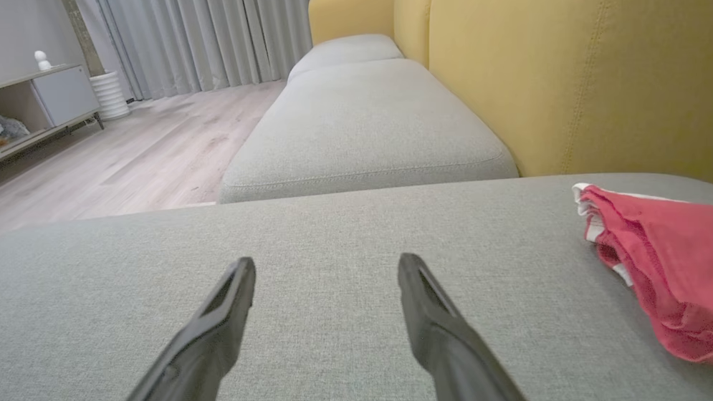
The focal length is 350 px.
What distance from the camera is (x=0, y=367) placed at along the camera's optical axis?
0.245 meters

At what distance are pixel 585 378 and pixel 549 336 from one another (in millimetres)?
33

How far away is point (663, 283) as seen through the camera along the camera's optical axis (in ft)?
0.709

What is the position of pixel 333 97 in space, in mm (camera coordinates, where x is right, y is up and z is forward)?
(-64, 276, 992)

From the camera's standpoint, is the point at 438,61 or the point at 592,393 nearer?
the point at 592,393

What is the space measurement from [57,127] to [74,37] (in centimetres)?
118.0

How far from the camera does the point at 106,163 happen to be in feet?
6.404

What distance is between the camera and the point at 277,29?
3.488 metres

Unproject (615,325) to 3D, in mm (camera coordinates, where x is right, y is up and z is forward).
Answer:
(176, -85, 245)

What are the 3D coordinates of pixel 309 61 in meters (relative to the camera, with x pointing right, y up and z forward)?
(-0.257, 0.739, 1.959)

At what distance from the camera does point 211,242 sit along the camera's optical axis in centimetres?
37.9

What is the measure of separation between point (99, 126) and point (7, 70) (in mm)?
691

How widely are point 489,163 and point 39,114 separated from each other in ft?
9.385

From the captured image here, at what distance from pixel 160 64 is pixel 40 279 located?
3.910 metres

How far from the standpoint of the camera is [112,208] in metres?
1.403

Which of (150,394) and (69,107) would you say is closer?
(150,394)

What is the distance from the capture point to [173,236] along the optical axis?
1.328ft

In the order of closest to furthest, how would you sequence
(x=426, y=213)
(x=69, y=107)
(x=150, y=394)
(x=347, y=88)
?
(x=150, y=394)
(x=426, y=213)
(x=347, y=88)
(x=69, y=107)

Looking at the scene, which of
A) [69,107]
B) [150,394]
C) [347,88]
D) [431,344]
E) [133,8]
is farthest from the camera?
[133,8]

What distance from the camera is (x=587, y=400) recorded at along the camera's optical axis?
0.661 feet

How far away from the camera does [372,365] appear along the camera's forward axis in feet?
0.748

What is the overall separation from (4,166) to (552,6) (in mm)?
3124

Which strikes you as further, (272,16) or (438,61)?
(272,16)
